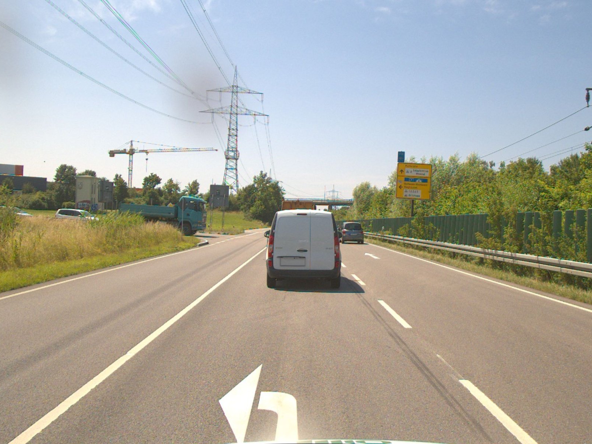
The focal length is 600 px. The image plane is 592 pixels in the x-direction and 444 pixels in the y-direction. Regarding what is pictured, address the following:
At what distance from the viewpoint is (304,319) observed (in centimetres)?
952

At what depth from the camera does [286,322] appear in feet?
30.6

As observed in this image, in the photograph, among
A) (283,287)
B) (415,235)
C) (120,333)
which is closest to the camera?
(120,333)

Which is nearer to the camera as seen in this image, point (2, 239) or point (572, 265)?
point (572, 265)

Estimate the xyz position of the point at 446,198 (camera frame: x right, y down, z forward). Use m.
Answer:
(9.97, -1.48, 39.27)

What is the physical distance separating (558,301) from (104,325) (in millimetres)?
8752

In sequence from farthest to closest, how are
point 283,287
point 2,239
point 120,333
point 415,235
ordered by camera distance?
point 415,235
point 2,239
point 283,287
point 120,333

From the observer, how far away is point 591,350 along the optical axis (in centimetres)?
735

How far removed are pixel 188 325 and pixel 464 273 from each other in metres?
12.3

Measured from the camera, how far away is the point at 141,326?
8.76m

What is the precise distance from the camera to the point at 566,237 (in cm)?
1509

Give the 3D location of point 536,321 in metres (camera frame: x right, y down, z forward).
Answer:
(3.87, 1.53, 9.53)

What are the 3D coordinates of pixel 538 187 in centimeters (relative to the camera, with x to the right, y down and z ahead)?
(972, -134, 2374)

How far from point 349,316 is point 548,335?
3044 millimetres

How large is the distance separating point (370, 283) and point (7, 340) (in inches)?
371

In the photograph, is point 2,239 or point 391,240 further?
point 391,240

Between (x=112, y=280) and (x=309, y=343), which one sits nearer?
(x=309, y=343)

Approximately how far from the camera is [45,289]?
13430 millimetres

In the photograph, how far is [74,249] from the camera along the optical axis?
72.8 ft

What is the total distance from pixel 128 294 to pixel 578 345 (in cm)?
873

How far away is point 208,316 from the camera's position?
32.2 ft

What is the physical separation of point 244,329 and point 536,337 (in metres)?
4.11

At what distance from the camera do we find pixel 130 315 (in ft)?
32.2
